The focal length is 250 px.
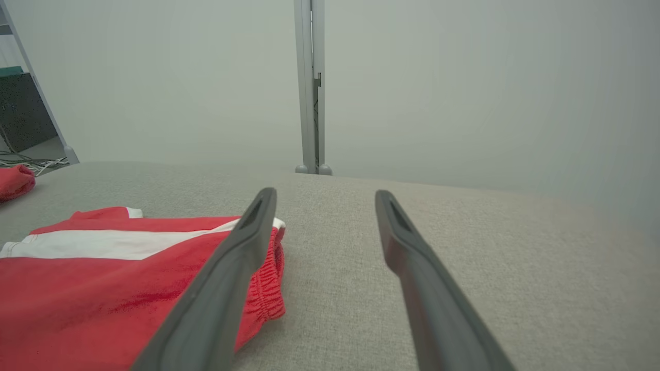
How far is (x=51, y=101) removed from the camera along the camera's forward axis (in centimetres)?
84.0

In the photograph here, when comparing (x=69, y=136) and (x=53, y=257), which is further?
(x=69, y=136)

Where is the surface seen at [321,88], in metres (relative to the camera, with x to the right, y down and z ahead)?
(-0.016, -0.248, 0.661)

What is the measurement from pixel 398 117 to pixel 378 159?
12.8 centimetres

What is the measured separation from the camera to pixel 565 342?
0.184 m

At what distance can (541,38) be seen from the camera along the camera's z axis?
0.517 metres

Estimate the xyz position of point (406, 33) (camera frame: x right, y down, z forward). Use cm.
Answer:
(18.0, -34.1, 56.7)

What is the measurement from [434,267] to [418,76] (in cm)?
63.0

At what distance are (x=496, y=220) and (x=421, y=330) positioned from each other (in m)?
0.327

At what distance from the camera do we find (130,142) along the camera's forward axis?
852 mm

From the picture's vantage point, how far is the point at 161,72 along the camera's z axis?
0.713m

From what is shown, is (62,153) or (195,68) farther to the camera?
(62,153)

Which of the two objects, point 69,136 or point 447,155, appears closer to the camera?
point 447,155

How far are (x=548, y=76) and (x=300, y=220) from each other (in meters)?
0.648

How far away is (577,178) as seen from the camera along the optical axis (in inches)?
24.64

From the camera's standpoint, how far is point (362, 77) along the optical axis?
24.77 inches

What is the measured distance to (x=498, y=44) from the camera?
540 millimetres
